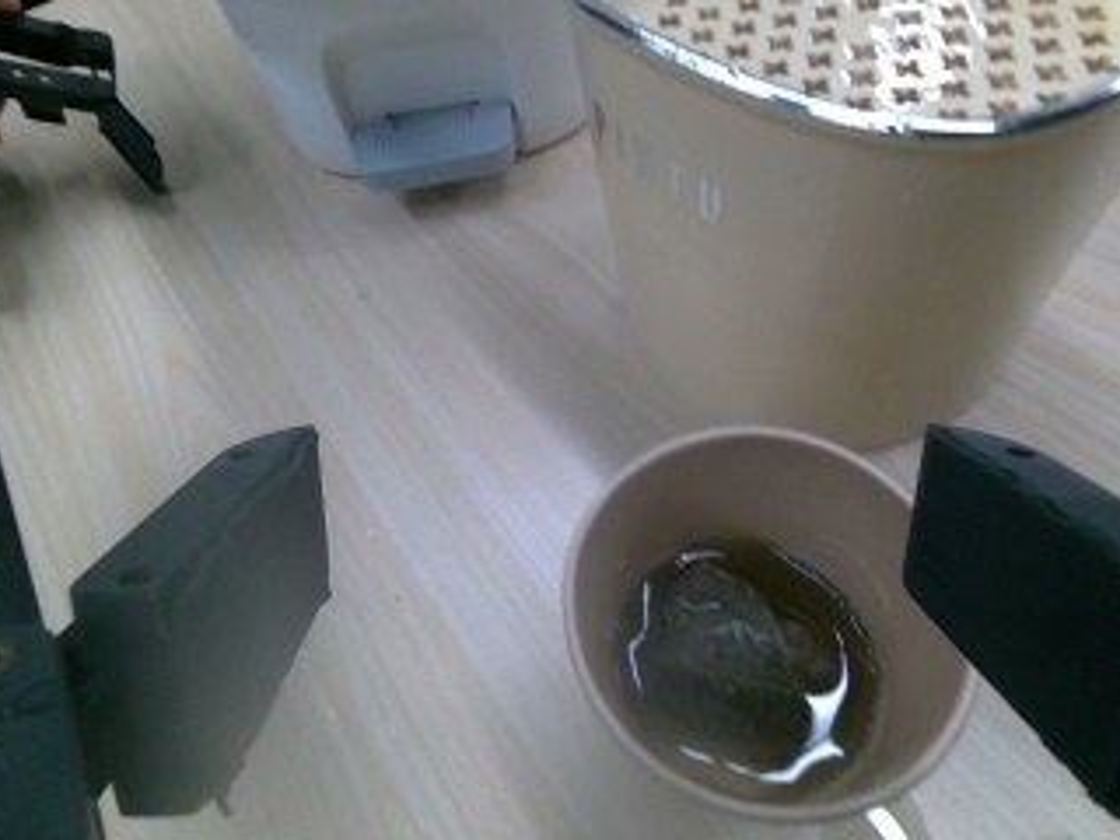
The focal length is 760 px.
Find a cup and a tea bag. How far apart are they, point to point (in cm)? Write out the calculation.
Cup: pixel (736, 481), depth: about 16.9 cm
Tea bag: pixel (733, 663), depth: about 17.2 cm
Difference in the image plane: about 4.2 cm
Depth difference = 17.2 - 16.9 = 0.3 cm
Straight-line distance = sqrt(difference in the image plane^2 + depth difference^2) = sqrt(4.2^2 + 0.3^2) = 4.2 cm
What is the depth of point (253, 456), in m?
0.087
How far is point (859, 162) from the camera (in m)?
0.143
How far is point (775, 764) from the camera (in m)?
0.162
